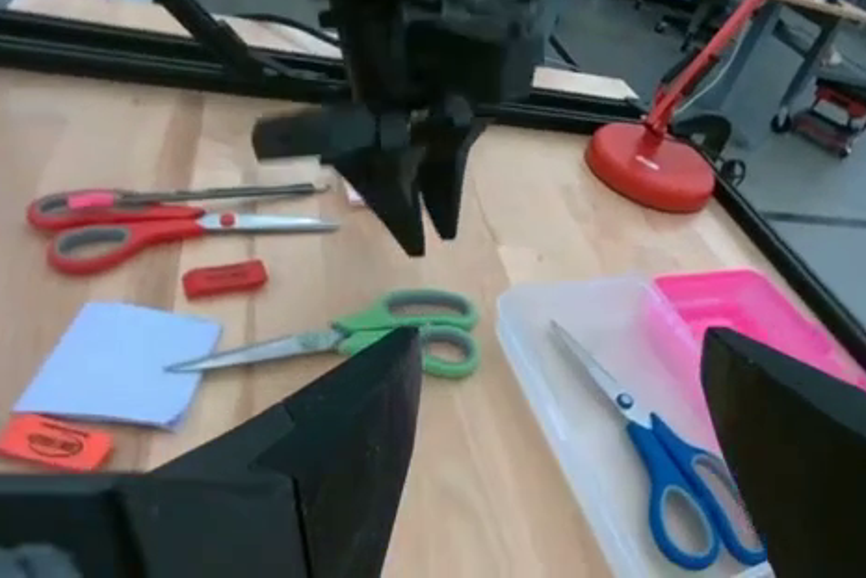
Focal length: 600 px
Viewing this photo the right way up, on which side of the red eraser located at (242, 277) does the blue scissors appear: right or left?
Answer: right
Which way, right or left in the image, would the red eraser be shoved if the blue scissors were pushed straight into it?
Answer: left
